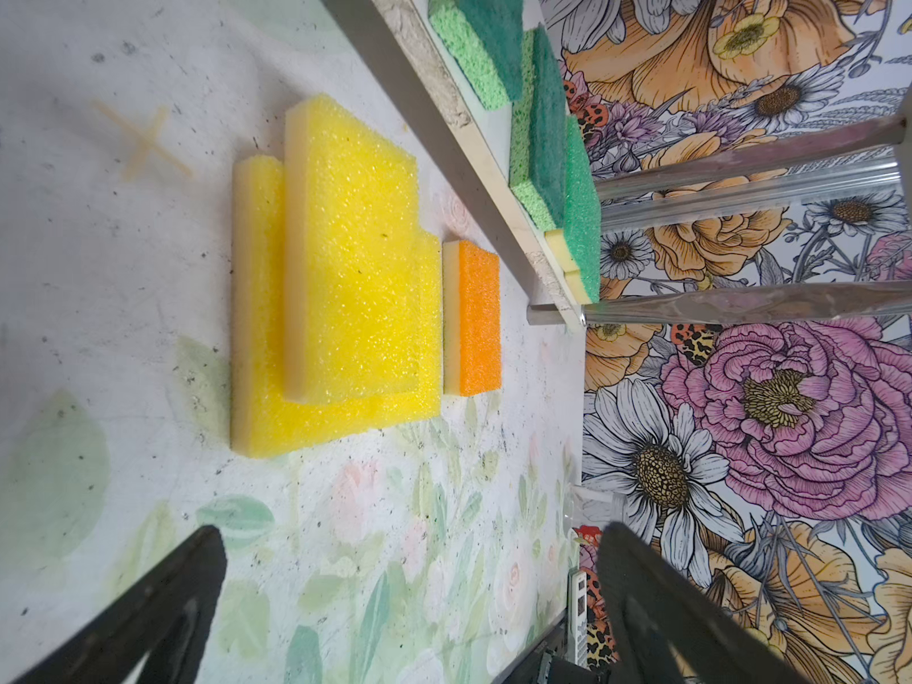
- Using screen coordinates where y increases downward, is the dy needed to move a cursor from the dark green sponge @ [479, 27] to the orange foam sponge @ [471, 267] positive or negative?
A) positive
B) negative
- A
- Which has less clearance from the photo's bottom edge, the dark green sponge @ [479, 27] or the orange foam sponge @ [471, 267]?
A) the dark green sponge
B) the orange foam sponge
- B
